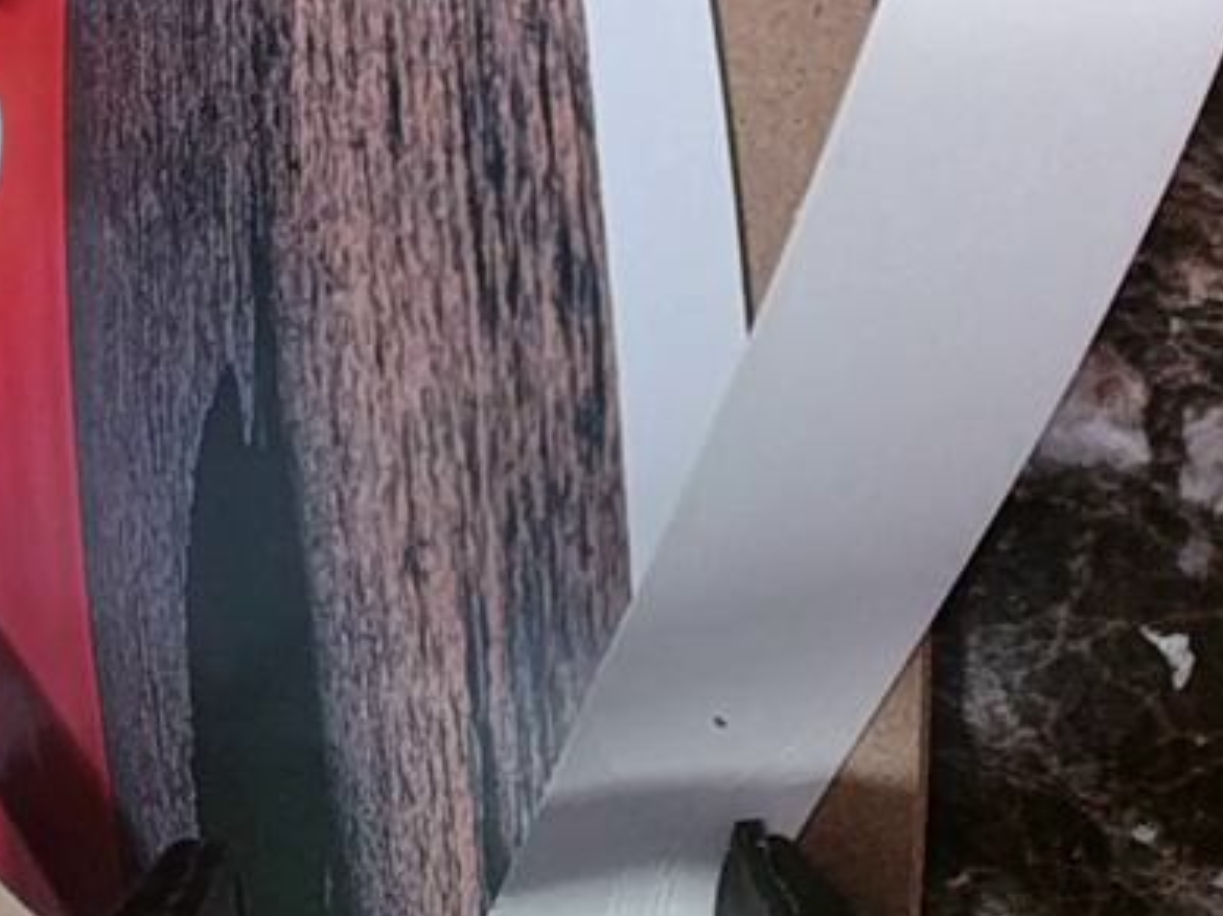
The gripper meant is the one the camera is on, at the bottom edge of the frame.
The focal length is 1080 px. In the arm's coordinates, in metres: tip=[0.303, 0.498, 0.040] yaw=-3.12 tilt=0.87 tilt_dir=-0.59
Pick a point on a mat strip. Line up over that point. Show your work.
Mat strip: pixel (1008, 158)
Where the gripper would land: (608, 828)
Error right in the image ≈ 0.040 m
Error up in the image ≈ 0.067 m
Image right, in the arm's axes = (cos(yaw), sin(yaw)) = (cos(-3.12), sin(-3.12)) = (-1.000, -0.022)
Image up, in the arm's axes = (-sin(yaw), cos(yaw)) = (0.022, -1.000)
Move = error right × image right + error up × image up = 0.040 × (-1.000, -0.022) + 0.067 × (0.022, -1.000) = (-0.039, -0.068) m
Goal = tip + move = (0.303, 0.498) + (-0.039, -0.068) = (0.264, 0.430) m
Distance to move = √((-0.039)² + (-0.068)²) = 0.078 m
Lined up before the move (within 0.02 m)? 0.078 ≥ 0.02, so no
